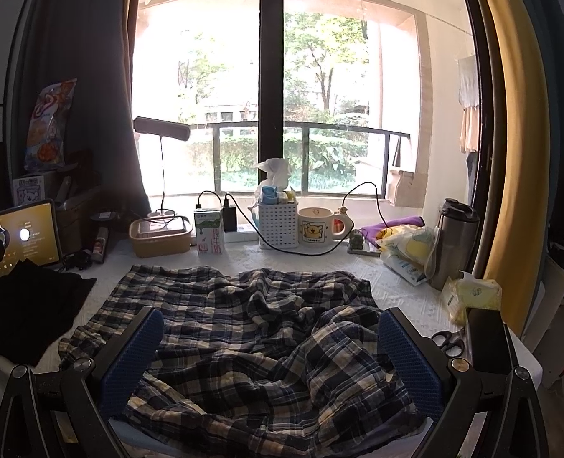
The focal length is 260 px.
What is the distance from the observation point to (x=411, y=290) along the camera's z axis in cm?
43.6

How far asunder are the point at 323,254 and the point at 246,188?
1.71 m

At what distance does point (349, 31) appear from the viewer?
1.74 m

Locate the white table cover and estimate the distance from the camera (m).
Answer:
(399,284), 0.461 m

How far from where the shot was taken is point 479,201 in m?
0.77

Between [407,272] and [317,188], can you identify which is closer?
[407,272]

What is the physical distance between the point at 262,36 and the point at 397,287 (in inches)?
28.03

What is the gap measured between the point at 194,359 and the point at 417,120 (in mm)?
2332

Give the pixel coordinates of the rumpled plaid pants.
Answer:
(249, 326)

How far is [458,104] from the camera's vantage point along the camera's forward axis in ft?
4.84

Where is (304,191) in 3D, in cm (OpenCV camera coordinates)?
(19.7, -33.1, 225.1)

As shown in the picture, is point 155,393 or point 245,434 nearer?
point 245,434

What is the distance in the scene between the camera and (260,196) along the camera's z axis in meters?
0.60

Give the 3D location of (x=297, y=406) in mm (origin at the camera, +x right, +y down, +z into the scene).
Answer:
(17, 168, 202)

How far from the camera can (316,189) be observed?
89.06 inches

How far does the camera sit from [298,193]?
2.25 meters

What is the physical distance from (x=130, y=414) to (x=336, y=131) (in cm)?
224.4

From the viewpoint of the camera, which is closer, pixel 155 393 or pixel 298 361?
pixel 155 393

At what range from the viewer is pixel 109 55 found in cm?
42.6
